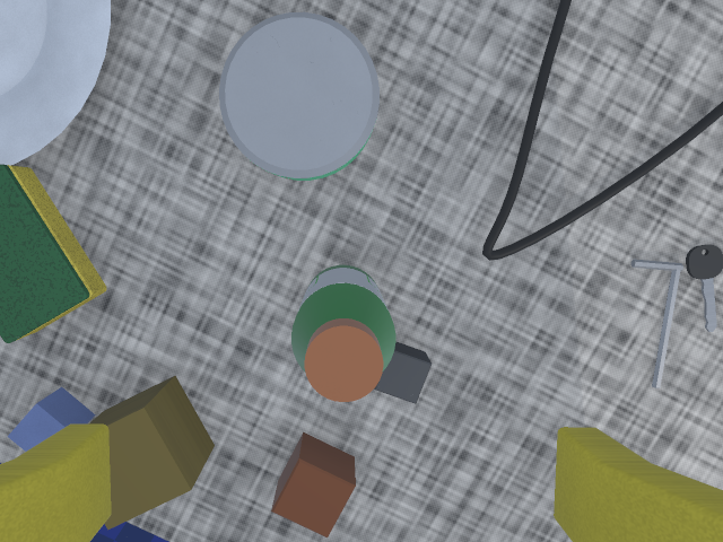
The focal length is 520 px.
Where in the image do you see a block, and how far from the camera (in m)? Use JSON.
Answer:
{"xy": [153, 449], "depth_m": 0.271}

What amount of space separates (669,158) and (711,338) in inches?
4.50

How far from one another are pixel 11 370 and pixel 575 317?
354 millimetres

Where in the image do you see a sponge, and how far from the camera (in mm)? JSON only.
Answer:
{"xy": [14, 251], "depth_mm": 278}

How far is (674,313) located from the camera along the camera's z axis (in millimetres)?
327

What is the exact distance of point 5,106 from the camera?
0.945 ft

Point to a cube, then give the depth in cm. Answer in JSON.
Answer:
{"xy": [404, 373], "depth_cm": 29.8}

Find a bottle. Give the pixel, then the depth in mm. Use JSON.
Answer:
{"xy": [343, 333], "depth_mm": 194}

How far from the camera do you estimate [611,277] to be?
0.322 m

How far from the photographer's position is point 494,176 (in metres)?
0.312

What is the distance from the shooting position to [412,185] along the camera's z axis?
1.019 feet

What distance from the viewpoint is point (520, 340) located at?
32.5 cm

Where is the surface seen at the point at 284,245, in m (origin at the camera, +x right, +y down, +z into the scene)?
(-0.047, -0.015, 0.312)

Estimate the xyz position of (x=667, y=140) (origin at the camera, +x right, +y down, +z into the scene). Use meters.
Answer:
(0.179, -0.077, 0.313)

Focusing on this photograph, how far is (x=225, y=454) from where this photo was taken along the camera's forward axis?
328mm

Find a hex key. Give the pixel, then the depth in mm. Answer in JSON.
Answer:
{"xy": [668, 311], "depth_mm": 323}

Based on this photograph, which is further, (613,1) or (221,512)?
(221,512)

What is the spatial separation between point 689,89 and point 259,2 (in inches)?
10.01

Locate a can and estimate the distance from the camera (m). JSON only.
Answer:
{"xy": [299, 96], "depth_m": 0.267}

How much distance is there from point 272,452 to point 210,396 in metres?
0.053

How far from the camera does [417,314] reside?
0.321 metres
